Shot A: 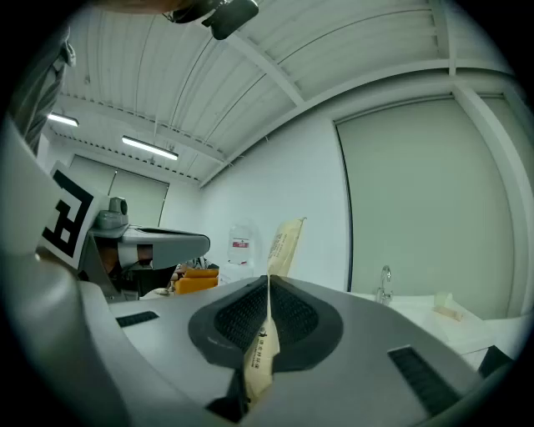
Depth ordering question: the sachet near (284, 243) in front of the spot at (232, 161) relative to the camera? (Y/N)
Y.
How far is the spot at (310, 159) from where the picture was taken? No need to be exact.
4 feet.
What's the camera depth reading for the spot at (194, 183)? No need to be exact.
12 feet.
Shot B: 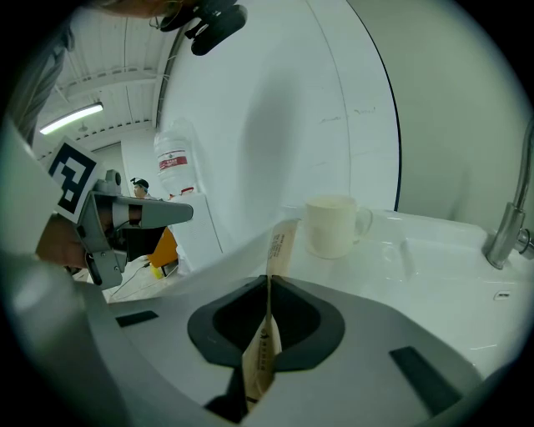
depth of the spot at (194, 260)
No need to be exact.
3 feet.
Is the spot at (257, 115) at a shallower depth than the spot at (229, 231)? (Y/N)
Y.
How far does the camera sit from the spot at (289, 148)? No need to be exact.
1 foot.
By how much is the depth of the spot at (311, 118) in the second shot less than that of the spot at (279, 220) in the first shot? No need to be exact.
4 feet.
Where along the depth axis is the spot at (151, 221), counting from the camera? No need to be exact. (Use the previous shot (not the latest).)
9 feet.
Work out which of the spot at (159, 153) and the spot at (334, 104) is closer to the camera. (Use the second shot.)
The spot at (334, 104).
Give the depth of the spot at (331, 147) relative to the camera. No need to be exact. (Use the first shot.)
4 feet.
